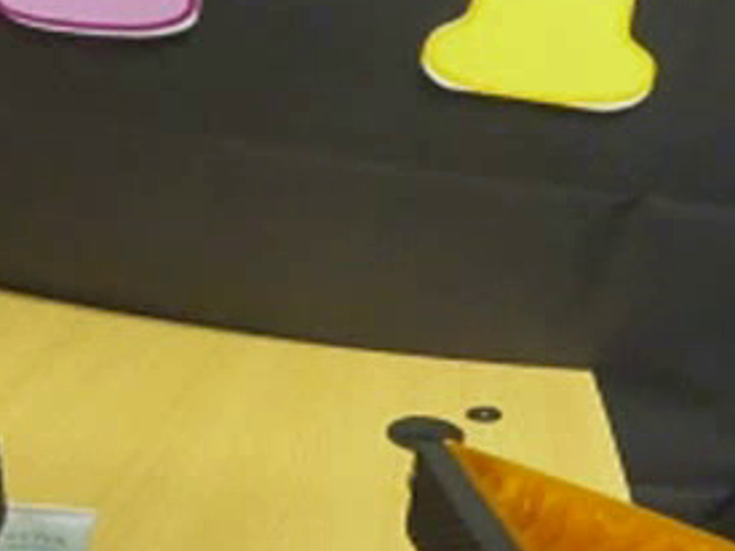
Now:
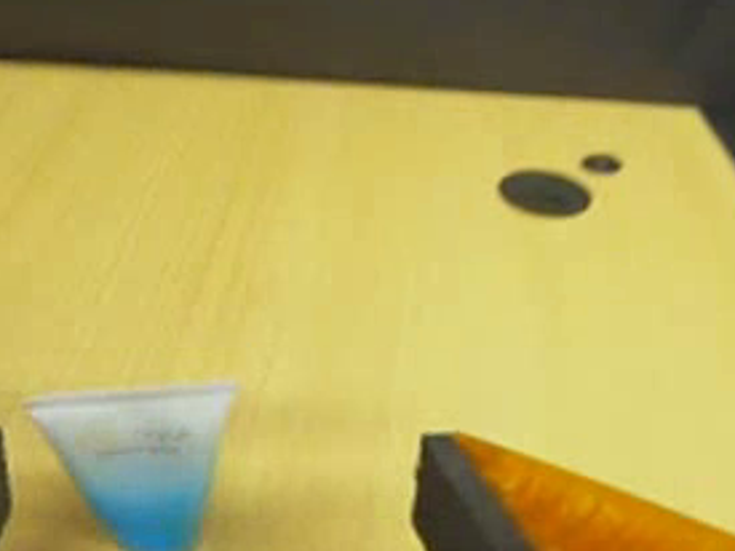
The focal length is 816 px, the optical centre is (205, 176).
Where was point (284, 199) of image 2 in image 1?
[200, 426]
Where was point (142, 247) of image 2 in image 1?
[83, 447]
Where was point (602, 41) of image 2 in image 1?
[505, 315]
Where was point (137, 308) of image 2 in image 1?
[68, 487]
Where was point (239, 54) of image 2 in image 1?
[199, 312]
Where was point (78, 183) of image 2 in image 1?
[47, 396]
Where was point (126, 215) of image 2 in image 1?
[77, 423]
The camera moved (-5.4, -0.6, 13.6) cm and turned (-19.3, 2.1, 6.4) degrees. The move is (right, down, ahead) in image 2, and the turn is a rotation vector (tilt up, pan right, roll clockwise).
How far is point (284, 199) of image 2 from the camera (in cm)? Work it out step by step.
Same point in image 1: (200, 426)
Lens distortion: too large to triangulate
Depth: about 42.8 cm
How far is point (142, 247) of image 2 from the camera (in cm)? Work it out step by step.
Same point in image 1: (83, 447)
Lens distortion: too large to triangulate
Depth: about 39.0 cm
